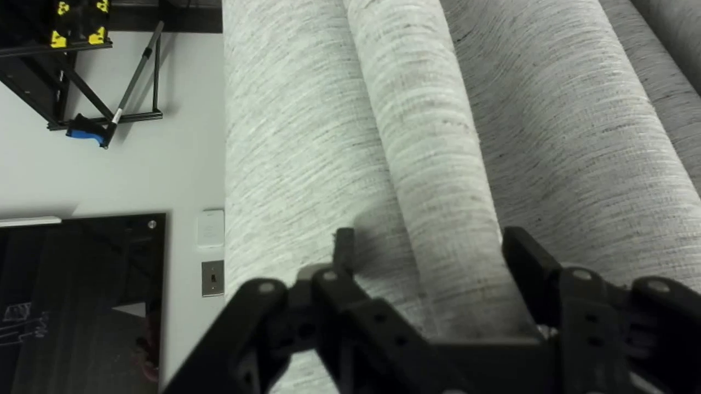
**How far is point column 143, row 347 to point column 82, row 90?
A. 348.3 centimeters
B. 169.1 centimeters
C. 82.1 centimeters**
C

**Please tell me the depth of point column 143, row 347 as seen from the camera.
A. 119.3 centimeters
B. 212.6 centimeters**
A

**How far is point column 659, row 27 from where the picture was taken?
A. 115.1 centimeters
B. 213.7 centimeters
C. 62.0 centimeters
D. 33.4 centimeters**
D

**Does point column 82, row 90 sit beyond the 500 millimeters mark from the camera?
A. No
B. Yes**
B

